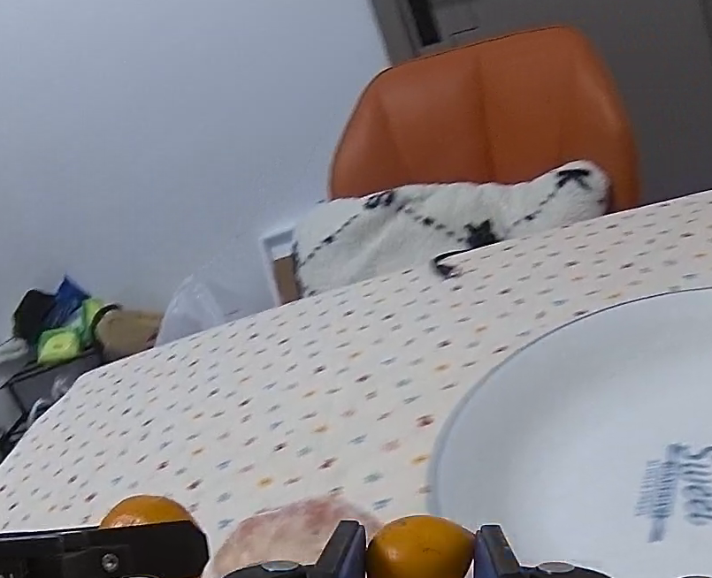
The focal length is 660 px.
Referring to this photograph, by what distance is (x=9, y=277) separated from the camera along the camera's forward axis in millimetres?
2019

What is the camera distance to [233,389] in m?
0.472

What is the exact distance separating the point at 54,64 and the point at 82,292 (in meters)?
0.719

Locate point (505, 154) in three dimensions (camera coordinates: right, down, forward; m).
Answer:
(0.219, -0.206, 0.964)

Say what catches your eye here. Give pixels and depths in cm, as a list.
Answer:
- small yellow-orange citrus (419, 561): 12.6 cm

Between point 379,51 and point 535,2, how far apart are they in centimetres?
42.1

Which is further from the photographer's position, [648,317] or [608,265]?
[608,265]

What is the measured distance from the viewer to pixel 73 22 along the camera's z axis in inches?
66.71

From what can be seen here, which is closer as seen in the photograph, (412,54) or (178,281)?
(412,54)

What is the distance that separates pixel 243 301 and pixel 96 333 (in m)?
0.444

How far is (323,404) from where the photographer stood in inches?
15.89

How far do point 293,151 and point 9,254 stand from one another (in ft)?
3.363

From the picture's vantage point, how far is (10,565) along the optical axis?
125 millimetres

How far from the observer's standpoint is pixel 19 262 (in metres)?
1.995

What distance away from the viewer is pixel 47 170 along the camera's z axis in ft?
6.127

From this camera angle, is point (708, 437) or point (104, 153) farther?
point (104, 153)

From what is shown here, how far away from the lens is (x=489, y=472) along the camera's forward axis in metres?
0.251

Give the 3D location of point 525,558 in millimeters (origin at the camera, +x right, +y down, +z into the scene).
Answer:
(60, 97, 218)
